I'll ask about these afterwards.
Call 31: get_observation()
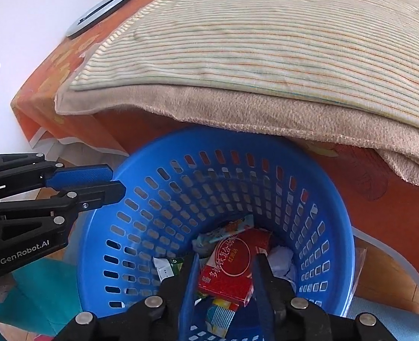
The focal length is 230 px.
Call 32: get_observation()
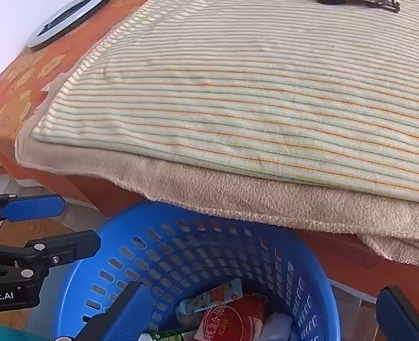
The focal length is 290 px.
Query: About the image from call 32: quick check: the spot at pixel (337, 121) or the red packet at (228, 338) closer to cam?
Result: spot at pixel (337, 121)
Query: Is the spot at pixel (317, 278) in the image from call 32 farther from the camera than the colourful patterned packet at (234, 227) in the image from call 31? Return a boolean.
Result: False
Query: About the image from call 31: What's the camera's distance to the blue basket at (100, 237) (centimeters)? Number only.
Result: 22.6
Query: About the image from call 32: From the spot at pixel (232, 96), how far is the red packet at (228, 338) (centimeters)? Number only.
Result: 29.5
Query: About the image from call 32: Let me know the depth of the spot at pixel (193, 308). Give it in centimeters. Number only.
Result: 38.7
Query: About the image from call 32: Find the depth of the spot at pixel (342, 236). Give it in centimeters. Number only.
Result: 16.2
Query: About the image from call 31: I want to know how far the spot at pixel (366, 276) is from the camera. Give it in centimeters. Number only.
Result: 30.7
